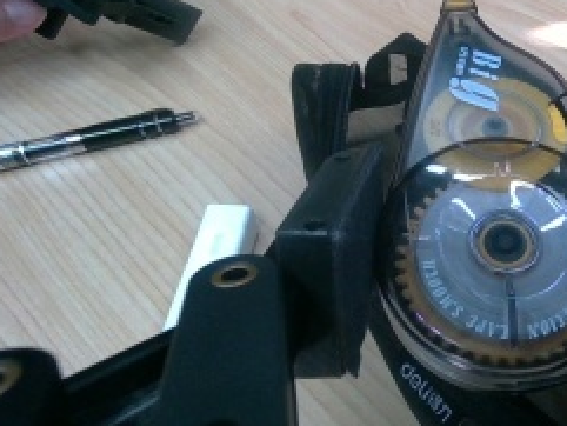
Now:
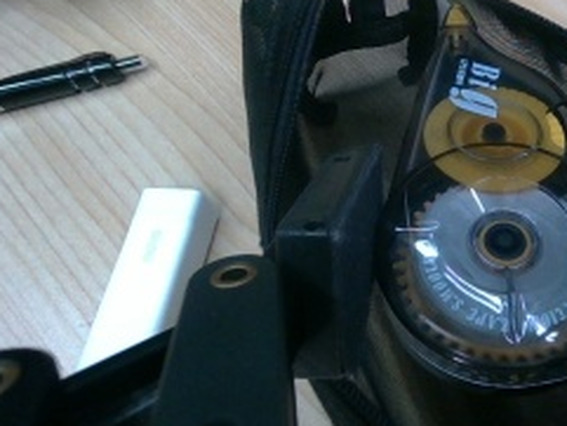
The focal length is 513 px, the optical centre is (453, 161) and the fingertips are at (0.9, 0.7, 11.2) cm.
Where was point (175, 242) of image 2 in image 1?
[234, 242]
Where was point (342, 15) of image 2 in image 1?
[360, 83]
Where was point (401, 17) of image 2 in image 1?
[401, 85]
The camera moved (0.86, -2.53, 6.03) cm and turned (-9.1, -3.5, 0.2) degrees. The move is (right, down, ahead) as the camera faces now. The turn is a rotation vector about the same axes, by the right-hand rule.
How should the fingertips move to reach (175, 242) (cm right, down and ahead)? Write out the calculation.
Same point in image 1: (234, 242)
Lens distortion: small
Corrected for the turn = (234, 242) rotated by (9.1, 3.5, -0.2) degrees = (273, 160)
Disparity in x = 273 - 175 = 98 px
Pixels from centre = 273 - 453 = -180 px
Depth = (focal length · move right - pixels from centre · move ahead) / disparity = (513 · 0.86 - (-180) · 6.03) / 98 = (441.18 - (-1085.4)) / 98 = 1526.58 / 98 = 15.6 cm
Right of the camera = (x - centre x) · depth / focal length = (175 - 453) · 15.6 / 513 = -8.5 cm
Down from the camera = (y - centre y) · depth / focal length = (242 - 161) · 15.6 / 513 = 2.5 cm
From the fingertips = (right, down, depth) - fingertips = (-8.5, 2.5, 15.6) - (0.9, 0.7, 11.2) = (-9.4, 1.8, 4.4) cm
If I closed now, would that point be between the fingertips? no
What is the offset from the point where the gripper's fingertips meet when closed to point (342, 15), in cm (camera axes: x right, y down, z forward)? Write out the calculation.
Same point in image 1: (360, 83)
Lens distortion: small
Corrected for the turn = (360, 83) rotated by (9.1, 3.5, -0.2) degrees = (389, -2)
Disparity in x = 389 - 342 = 47 px
Pixels from centre = 389 - 453 = -64 px
Depth = (focal length · move right - pixels from centre · move ahead) / disparity = (513 · 0.86 - (-64) · 6.03) / 47 = (441.18 - (-385.92)) / 47 = 827.1 / 47 = 17.6 cm
Right of the camera = (x - centre x) · depth / focal length = (342 - 453) · 17.6 / 513 = -3.8 cm
Down from the camera = (y - centre y) · depth / focal length = (15 - 161) · 17.6 / 513 = -5.0 cm
From the fingertips = (right, down, depth) - fingertips = (-3.8, -5.0, 17.6) - (0.9, 0.7, 11.2) = (-4.7, -5.7, 6.4) cm
If I closed now, would that point be between the fingertips? no
